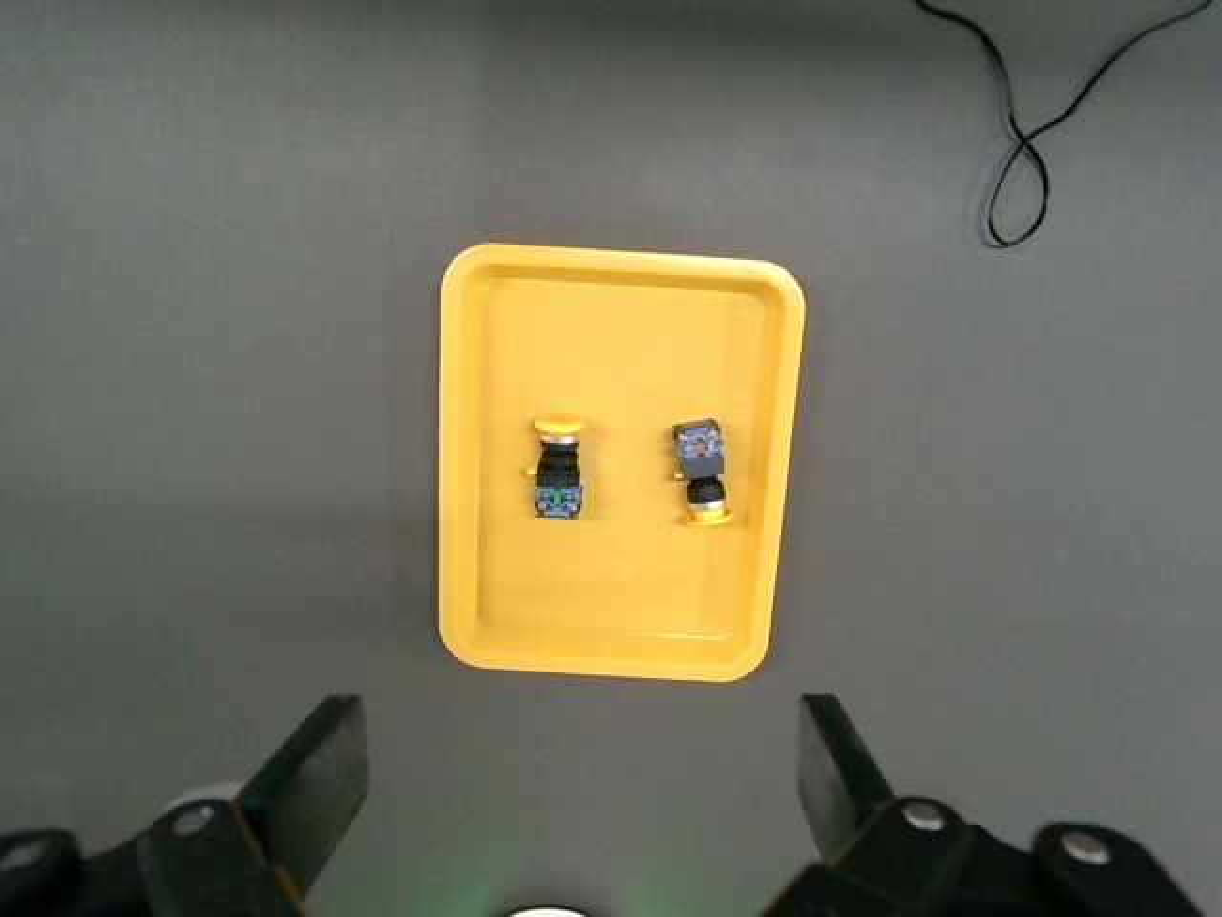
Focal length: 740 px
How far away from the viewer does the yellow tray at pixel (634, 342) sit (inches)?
22.5 inches

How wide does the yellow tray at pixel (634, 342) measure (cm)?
26.5 centimeters

